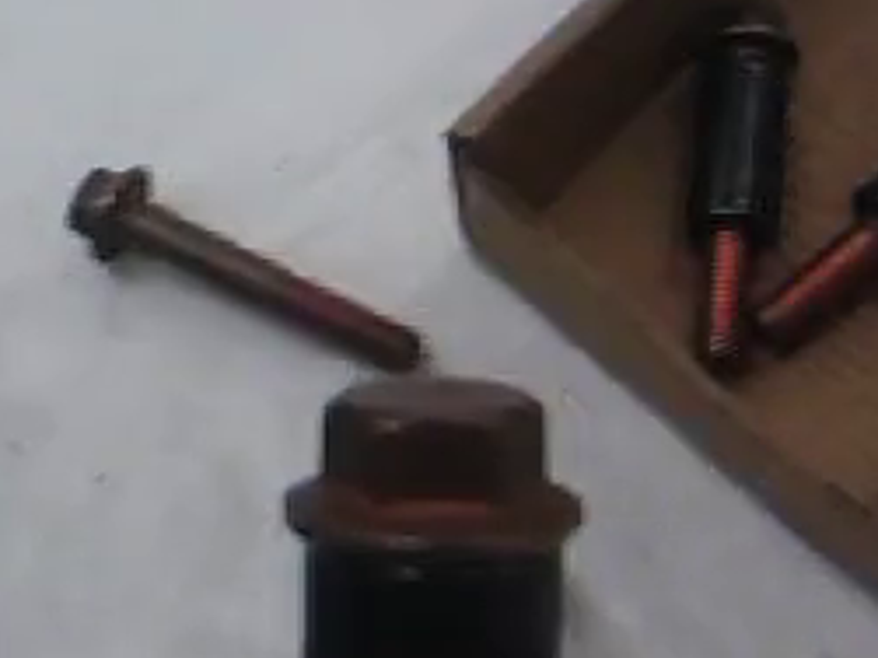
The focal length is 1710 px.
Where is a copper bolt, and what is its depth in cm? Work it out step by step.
Pixel: (117, 208)
Endpoints: (74, 195), (400, 322)
Size in the image = sqrt((400 - 74)**2 + (322 - 195)**2) = 350 px
Real size ~ 6.7 cm
Depth = focal length * real size / size in the image = 1710 * 6.7 / 350 = 32.7 cm
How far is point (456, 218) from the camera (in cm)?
33.9
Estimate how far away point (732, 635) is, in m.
0.30
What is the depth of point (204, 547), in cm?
31.1
